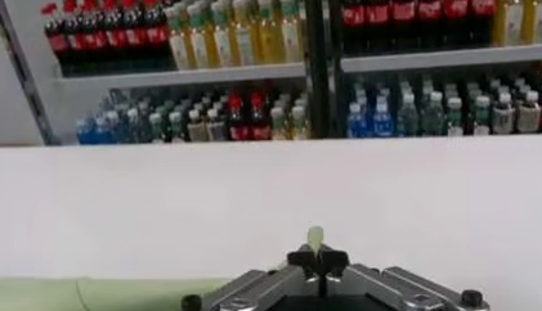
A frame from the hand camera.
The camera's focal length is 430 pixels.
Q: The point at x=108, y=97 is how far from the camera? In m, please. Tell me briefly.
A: Somewhere near 1.871m.
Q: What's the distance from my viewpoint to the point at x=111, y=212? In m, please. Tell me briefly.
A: 0.523m or so.
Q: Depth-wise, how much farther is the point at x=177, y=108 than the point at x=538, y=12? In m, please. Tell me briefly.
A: The point at x=177, y=108 sits 0.461m further back.
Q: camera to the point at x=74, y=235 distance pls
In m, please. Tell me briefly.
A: Roughly 0.490m from the viewpoint.
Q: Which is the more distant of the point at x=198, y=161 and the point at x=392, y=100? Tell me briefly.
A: Farther: the point at x=392, y=100
